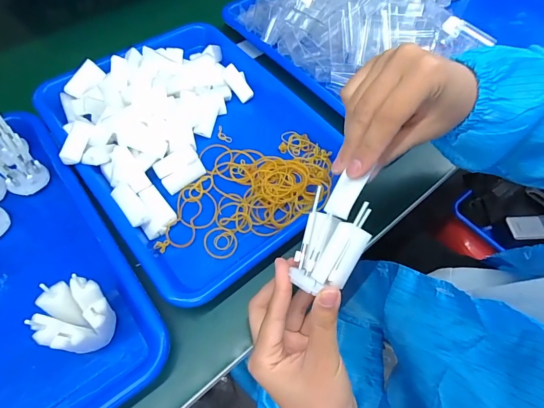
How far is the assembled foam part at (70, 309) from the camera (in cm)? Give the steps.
Endpoints: (24, 321), (116, 321)
True size ≈ 7.3 cm
Size in pixels = 116 - 24 = 92 px
Focal length ≈ 350 px
Distance from the camera = focal length × true size / size in pixels = 350 × 7.3 / 92 = 27.8 cm
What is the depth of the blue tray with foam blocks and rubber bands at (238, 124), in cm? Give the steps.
Endpoints: (66, 73), (218, 295)
True size ≈ 30.1 cm
Size in pixels = √((218 - 66)² + (295 - 73)²) = 269 px
Distance from the camera = focal length × true size / size in pixels = 350 × 30.1 / 269 = 39.2 cm
